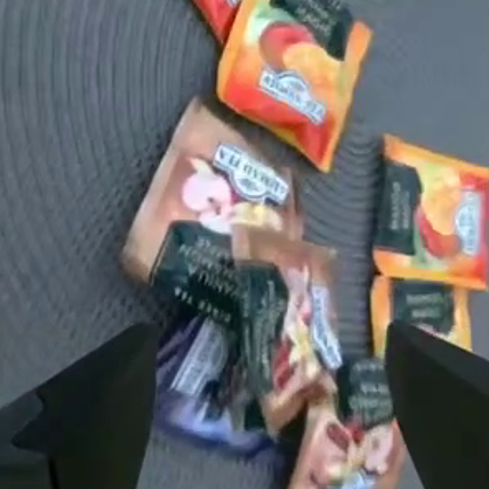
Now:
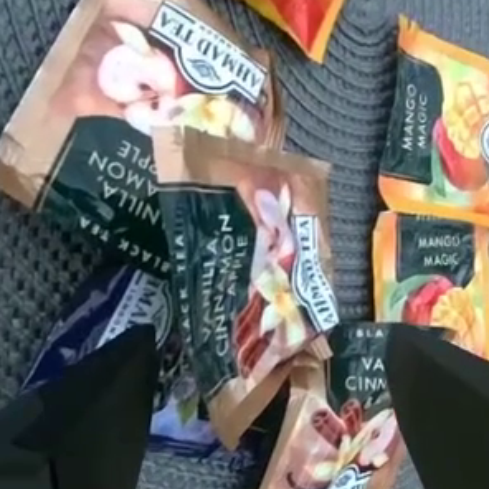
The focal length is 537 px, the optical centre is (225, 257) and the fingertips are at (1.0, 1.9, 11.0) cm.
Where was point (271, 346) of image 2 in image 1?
[296, 375]
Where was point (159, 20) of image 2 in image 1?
[218, 154]
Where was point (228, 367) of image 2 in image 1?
[269, 386]
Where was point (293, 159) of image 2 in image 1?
[311, 246]
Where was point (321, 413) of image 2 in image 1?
[332, 426]
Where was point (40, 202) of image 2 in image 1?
[152, 279]
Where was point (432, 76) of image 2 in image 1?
[412, 175]
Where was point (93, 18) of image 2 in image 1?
[177, 157]
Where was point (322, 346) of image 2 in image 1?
[330, 382]
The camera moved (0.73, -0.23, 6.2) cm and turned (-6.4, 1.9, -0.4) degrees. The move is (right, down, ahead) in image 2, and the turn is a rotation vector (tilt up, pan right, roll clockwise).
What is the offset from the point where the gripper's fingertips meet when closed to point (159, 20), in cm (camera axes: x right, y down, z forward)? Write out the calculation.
Match in image 1: (218, 154)
Lens distortion: small
With the camera's turn undone = (218, 154) rotated by (6.4, -1.9, 0.4) degrees = (201, 90)
Shift in y = 90 − 20 = 70 px
Pixels from centre = 90 − 257 = -167 px
Depth = (focal length × move down − pixels from centre × move ahead) ÷ shift = (537 × (-0.23) − (-167) × 6.2) ÷ 70 = (-123.51 − (-1035.4)) ÷ 70 = 911.89 ÷ 70 = 13.0 cm
Right of the camera = (x − centre x) × depth ÷ focal length = (159 − 225) × 13.0 ÷ 537 = -1.6 cm
Down from the camera = (y − centre y) × depth ÷ focal length = (20 − 257) × 13.0 ÷ 537 = -5.7 cm
Offset = (right, down, depth) − fingertips = (-1.6, -5.7, 13.0) − (1.0, 1.9, 11.0) = (-2.6, -7.6, 2.0) cm
Would closing now pinch that exact spot? no
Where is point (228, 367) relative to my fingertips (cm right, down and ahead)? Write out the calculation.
Match in image 1: (269, 386)
Lens distortion: small
With the camera's turn undone = (269, 386) rotated by (6.4, -1.9, 0.4) degrees = (250, 324)
Shift in y = 324 − 367 = -43 px
Pixels from centre = 324 − 257 = 67 px
Depth = (focal length × move down − pixels from centre × move ahead) ÷ shift = (537 × (-0.23) − 67 × 6.2) ÷ (-43) = (-123.51 − 415.4) ÷ (-43) = -538.91 ÷ (-43) = 12.5 cm
Right of the camera = (x − centre x) × depth ÷ focal length = (228 − 225) × 12.5 ÷ 537 = 0.1 cm
Down from the camera = (y − centre y) × depth ÷ focal length = (367 − 257) × 12.5 ÷ 537 = 2.6 cm
Offset = (right, down, depth) − fingertips = (0.1, 2.6, 12.5) − (1.0, 1.9, 11.0) = (-0.9, 0.7, 1.5) cm
Would closing now pinch that exact spot? maybe
